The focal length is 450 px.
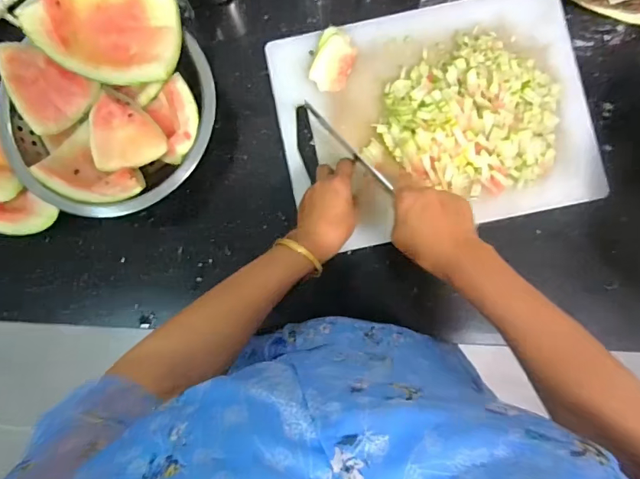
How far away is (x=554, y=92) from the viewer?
573 millimetres

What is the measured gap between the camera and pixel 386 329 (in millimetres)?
448

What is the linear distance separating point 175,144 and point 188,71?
9.2cm

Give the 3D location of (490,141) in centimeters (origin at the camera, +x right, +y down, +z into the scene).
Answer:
(21.0, -12.1, 55.6)

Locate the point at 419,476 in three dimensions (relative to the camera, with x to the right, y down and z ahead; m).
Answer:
(0.039, 0.094, 0.178)

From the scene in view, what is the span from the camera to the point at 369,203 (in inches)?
22.33

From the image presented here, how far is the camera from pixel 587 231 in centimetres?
58.2

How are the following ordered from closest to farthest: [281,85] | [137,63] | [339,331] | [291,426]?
[291,426], [339,331], [137,63], [281,85]

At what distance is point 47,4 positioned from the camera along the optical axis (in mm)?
486

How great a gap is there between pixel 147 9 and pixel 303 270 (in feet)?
1.17

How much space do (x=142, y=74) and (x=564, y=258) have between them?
0.57 meters

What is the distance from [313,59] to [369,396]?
481 millimetres

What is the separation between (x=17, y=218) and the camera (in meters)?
0.56

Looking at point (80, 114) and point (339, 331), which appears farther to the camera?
point (80, 114)

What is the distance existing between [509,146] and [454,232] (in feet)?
0.66

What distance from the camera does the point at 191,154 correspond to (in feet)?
1.76

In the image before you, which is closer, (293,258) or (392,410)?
(392,410)

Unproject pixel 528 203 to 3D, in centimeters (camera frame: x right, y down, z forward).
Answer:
(26.4, -4.6, 57.3)

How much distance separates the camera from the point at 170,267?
595mm

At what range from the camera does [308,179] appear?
23.08 inches

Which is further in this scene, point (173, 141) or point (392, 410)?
point (173, 141)

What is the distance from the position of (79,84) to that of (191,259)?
261 millimetres

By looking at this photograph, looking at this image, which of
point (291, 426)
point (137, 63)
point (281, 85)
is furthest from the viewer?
point (281, 85)
